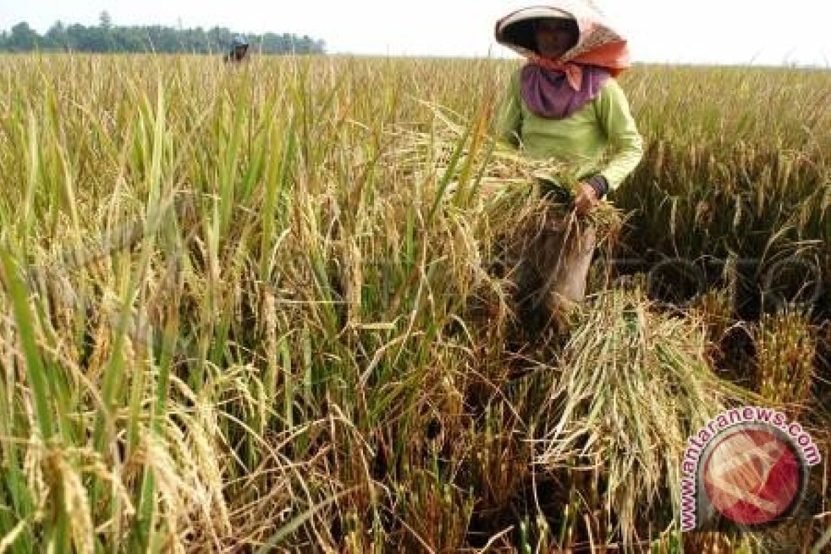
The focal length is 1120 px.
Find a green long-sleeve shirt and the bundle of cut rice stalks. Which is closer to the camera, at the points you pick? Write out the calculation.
Green long-sleeve shirt: pixel (577, 134), depth ≈ 405.6 cm
Bundle of cut rice stalks: pixel (631, 404), depth ≈ 342.5 cm
Comparison: 342.5 < 405.6
Closer to the camera: bundle of cut rice stalks
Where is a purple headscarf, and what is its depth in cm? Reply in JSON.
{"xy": [558, 90], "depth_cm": 405.1}
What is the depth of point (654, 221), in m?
4.86
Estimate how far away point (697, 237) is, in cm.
479.8
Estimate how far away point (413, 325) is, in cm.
321.3
